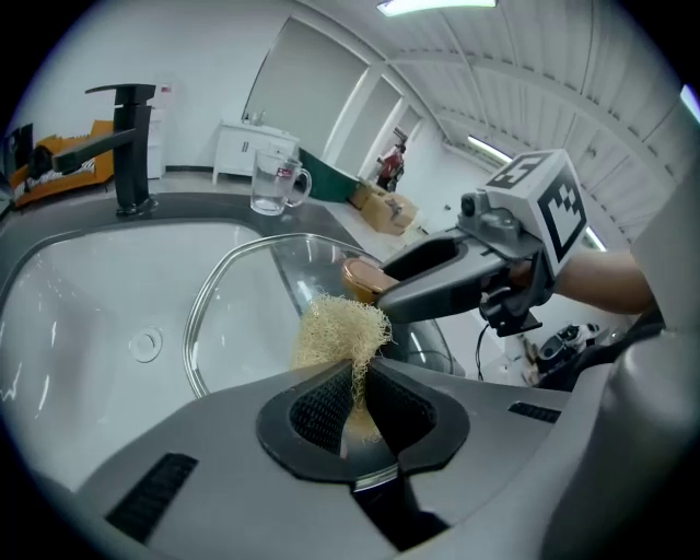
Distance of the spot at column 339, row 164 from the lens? Depth: 303cm.
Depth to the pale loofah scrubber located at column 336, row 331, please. The camera is 11cm from the pale loofah scrubber located at column 336, row 331.
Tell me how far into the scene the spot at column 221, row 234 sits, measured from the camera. Close to 20cm.
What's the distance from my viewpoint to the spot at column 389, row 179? That's 355cm.
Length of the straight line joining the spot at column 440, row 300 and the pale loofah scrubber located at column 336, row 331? My estimate is 8cm.
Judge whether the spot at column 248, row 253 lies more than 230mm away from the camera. No.
